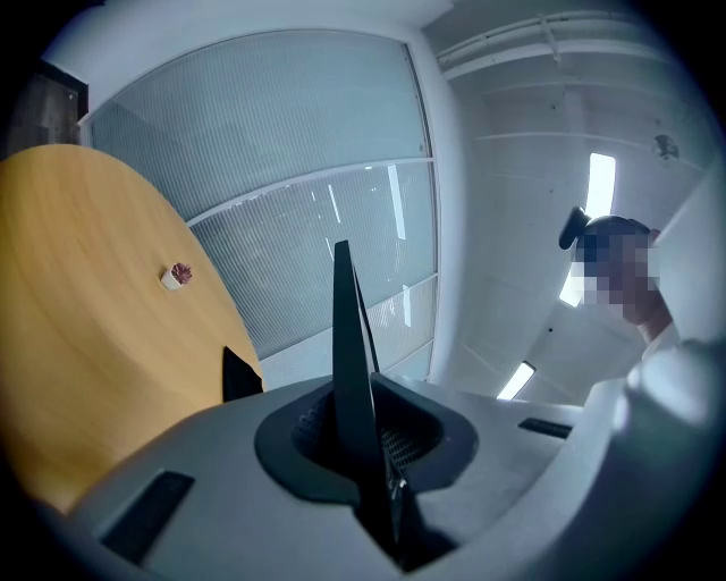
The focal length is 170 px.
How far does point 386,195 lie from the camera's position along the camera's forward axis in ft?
3.93

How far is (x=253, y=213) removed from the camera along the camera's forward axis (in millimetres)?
869

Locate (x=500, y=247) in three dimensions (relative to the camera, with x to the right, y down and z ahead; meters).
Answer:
(2.015, -0.636, 2.047)

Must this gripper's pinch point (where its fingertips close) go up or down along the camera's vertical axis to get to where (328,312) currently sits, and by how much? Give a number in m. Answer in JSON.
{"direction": "down", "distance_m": 0.117}

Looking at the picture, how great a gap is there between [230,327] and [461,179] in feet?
7.25

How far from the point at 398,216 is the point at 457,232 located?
34.16 inches

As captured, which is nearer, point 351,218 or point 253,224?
point 253,224

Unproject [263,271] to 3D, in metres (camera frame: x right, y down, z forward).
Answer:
(-0.639, -0.131, 1.030)

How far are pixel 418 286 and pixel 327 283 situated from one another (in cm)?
99.1

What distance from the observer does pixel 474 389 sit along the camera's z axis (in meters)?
3.31

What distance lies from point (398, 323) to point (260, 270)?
57.43 inches

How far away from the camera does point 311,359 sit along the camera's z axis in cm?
149.1

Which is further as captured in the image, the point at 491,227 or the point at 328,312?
the point at 491,227

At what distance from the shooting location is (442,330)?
2.45m

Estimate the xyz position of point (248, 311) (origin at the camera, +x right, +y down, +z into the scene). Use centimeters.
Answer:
(-78.8, 13.8, 107.4)

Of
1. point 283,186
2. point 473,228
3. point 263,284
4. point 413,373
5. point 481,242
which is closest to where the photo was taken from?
point 283,186

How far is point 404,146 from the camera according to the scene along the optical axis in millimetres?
1078

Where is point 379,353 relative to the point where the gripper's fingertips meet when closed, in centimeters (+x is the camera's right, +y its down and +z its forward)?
(20.0, 66.5, 181.2)

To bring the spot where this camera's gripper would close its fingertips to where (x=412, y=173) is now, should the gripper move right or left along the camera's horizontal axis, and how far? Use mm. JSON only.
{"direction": "right", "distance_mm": 406}

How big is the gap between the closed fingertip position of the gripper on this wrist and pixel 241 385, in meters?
0.62

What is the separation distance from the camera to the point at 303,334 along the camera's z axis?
1347 millimetres

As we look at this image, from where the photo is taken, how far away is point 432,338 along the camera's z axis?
95.36 inches

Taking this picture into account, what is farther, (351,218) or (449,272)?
(449,272)

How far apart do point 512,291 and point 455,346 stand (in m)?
1.47

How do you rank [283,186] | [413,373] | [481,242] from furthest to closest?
[413,373]
[481,242]
[283,186]

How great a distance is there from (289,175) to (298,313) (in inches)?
37.47

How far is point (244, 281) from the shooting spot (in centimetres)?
99.1
